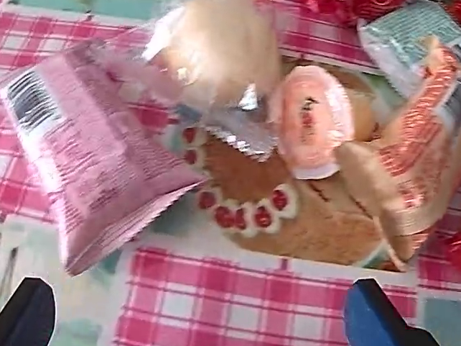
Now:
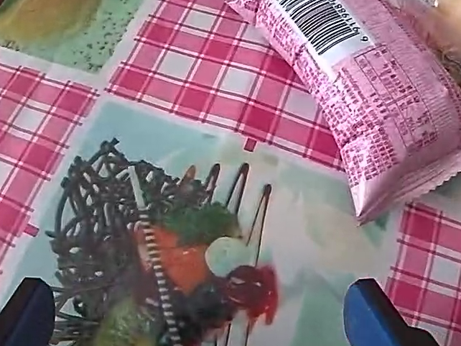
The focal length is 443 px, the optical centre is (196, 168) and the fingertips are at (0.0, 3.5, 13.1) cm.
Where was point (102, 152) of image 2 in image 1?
out of view
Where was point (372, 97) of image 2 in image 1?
[58, 168]
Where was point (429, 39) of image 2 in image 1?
[142, 96]
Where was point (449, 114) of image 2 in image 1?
[128, 169]
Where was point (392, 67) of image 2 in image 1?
[75, 138]
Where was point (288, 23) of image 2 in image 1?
[12, 112]
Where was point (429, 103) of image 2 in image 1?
[105, 163]
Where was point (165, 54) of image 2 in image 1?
out of view
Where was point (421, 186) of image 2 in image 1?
[122, 235]
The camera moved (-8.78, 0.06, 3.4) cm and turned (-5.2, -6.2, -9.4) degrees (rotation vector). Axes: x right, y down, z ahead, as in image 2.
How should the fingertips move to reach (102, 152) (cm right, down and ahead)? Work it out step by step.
Match in image 1: out of view, so can't triangulate
Depth by eye ≈ 16.3 cm
Right of the camera = (x − centre x) × depth ÷ focal length = (102 − 196) × 16.3 ÷ 443 = -3.5 cm
Down from the camera = (y − centre y) × depth ÷ focal length = (152 − 168) × 16.3 ÷ 443 = -0.6 cm
From the fingertips = (right, down, depth) − fingertips = (-3.5, -0.6, 16.3) − (0.0, 3.5, 13.1) = (-3.5, -4.1, 3.2) cm
Between the fingers? no
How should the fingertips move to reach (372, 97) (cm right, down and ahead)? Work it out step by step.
Match in image 1: (58, 168)
Lens distortion: large, but it has little effect on this depth
Corrected for the turn = (58, 168) rotated by (5.2, 6.2, 9.4) degrees = (113, 110)
Shift in x = 113 − 372 = -259 px
Pixels from centre = 113 − 196 = -83 px
Depth = (focal length × move right − pixels from centre × move ahead) ÷ shift = (443 × (-8.78) − (-83) × 3.4) ÷ (-259) = (-3889.54 − (-282.2)) ÷ (-259) = -3607.34 ÷ (-259) = 13.9 cm
Right of the camera ≈ 5.9 cm
Down from the camera ≈ -2.4 cm
From the fingertips = (right, down, depth) − fingertips = (5.9, -2.4, 13.9) − (0.0, 3.5, 13.1) = (5.9, -5.9, 0.8) cm
Between the fingers? no
